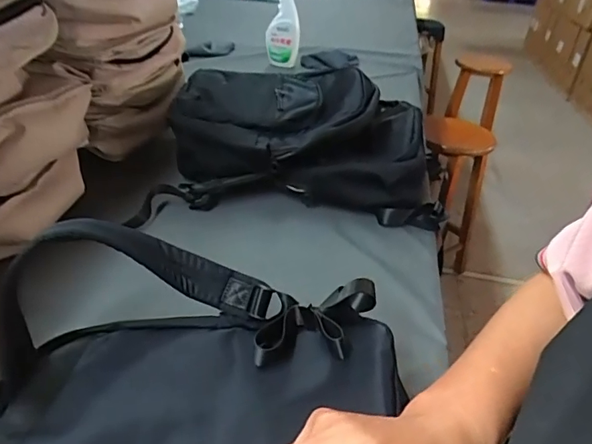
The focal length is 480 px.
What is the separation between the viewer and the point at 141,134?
92.9 centimetres

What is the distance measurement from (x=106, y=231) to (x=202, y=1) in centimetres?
182.4

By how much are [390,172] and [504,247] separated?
1619 mm

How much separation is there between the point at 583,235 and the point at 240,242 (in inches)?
21.18

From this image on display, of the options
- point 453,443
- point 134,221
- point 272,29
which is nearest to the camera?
point 453,443

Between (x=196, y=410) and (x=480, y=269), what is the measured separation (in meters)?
1.854

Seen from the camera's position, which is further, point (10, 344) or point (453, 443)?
point (10, 344)

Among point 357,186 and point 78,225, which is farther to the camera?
point 357,186

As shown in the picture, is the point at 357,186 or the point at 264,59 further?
the point at 264,59

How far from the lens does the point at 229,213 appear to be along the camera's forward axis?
78.1 cm

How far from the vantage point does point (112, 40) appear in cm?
78.5

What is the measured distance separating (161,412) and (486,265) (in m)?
1.916

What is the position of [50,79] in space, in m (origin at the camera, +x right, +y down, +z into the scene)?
(-0.423, -0.246, 0.830)

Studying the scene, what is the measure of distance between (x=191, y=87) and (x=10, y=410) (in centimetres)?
60.7

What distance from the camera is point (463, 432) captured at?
9.10 inches

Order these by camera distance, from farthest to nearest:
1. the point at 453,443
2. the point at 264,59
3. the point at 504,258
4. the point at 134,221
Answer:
1. the point at 504,258
2. the point at 264,59
3. the point at 134,221
4. the point at 453,443

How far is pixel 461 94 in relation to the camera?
96.89 inches

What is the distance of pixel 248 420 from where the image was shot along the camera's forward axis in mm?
400

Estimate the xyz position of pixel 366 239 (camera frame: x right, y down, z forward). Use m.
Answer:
(0.109, 0.026, 0.744)

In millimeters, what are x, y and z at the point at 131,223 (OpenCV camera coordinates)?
(-246, 2, 720)

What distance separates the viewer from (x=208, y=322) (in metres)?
0.503

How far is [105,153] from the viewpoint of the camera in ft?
3.049

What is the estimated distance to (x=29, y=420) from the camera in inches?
15.78
